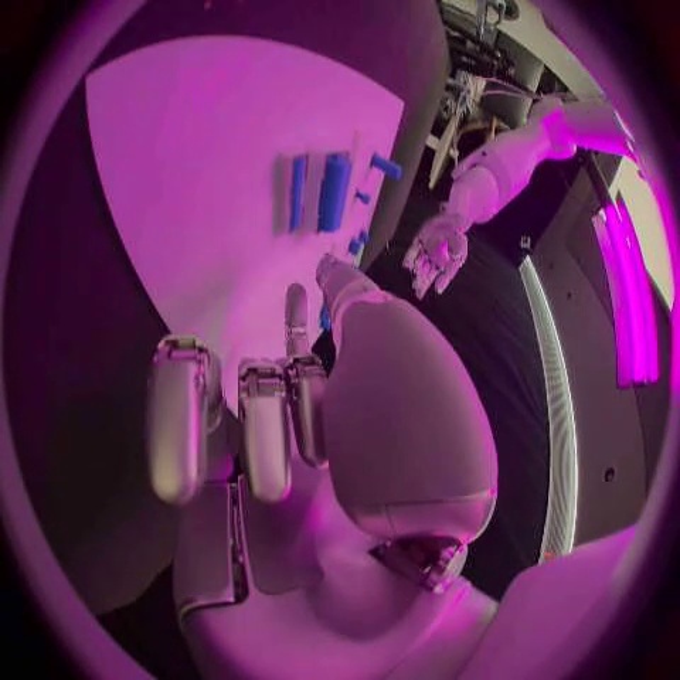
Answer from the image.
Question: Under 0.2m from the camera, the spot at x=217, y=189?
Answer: Yes

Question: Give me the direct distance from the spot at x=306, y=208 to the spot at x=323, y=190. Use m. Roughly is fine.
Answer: They're about 0.02m apart.

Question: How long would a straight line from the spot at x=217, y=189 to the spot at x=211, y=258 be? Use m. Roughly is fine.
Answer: They're about 0.04m apart.

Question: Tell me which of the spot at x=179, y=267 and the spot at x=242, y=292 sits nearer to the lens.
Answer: The spot at x=179, y=267, I think.

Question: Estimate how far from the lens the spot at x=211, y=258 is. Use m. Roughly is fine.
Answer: Depth: 0.11m.

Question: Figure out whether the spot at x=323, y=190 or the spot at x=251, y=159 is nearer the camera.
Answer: That would be the spot at x=251, y=159.

